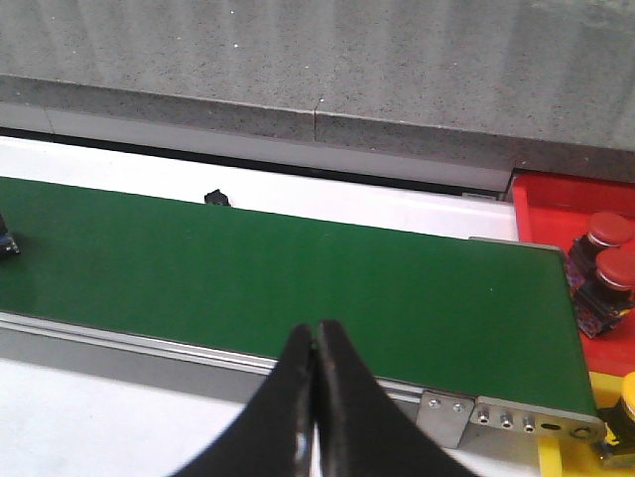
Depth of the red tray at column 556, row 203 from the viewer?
In camera coordinates, the red tray at column 556, row 203 has a depth of 21.1 inches.
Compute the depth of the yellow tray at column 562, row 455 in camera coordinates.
The camera sees the yellow tray at column 562, row 455 at a depth of 13.6 inches.
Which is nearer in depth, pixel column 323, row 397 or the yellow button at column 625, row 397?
Of pixel column 323, row 397 and the yellow button at column 625, row 397, the shallower in depth is pixel column 323, row 397.
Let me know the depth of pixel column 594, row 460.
The camera sees pixel column 594, row 460 at a depth of 13.5 inches.
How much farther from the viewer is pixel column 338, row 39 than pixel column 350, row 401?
Taking pixel column 350, row 401 as the reference, pixel column 338, row 39 is farther away by 22.9 inches.
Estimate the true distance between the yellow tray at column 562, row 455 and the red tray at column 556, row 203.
The red tray at column 556, row 203 lies at a distance from the yellow tray at column 562, row 455 of about 11.0 inches.
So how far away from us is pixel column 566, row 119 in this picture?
The camera sees pixel column 566, row 119 at a depth of 20.0 inches.
